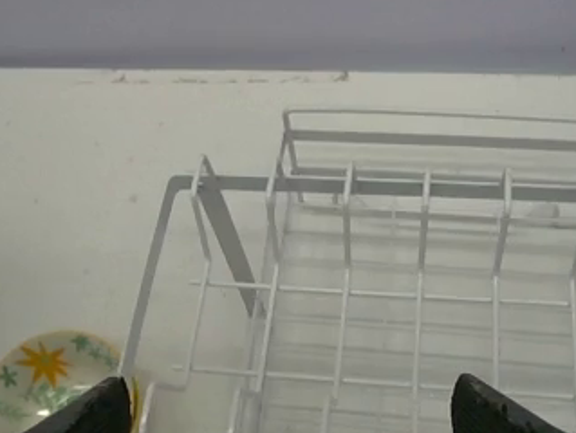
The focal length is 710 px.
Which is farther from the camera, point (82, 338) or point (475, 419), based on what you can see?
point (82, 338)

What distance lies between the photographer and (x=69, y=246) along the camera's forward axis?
2.178 feet

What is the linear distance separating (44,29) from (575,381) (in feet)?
2.03

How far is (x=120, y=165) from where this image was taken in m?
0.71

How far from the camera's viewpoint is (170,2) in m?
0.71

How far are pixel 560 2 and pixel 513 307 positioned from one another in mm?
289

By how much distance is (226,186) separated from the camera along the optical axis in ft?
1.28

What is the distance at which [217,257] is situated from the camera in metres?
0.64

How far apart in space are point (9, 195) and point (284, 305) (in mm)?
304

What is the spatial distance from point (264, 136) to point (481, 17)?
9.15 inches

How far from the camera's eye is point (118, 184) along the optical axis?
696mm

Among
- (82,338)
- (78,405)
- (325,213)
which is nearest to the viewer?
(78,405)

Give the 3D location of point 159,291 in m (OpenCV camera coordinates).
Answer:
(-0.113, 0.067, 0.626)

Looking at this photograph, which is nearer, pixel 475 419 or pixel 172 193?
pixel 475 419

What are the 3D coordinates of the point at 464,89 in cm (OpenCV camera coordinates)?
(17.3, -12.3, 70.8)

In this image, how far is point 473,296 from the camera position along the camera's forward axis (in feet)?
1.92

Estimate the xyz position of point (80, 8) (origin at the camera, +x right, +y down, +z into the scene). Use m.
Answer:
(-0.207, -0.206, 0.734)

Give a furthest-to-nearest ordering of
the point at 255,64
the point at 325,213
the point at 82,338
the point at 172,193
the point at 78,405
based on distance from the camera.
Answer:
the point at 255,64
the point at 325,213
the point at 82,338
the point at 172,193
the point at 78,405

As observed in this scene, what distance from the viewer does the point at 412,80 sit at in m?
0.72

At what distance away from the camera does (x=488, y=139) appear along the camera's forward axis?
66.9 centimetres

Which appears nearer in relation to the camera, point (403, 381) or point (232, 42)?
point (403, 381)

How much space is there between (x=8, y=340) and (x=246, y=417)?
0.749 feet

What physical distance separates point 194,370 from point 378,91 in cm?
33.4
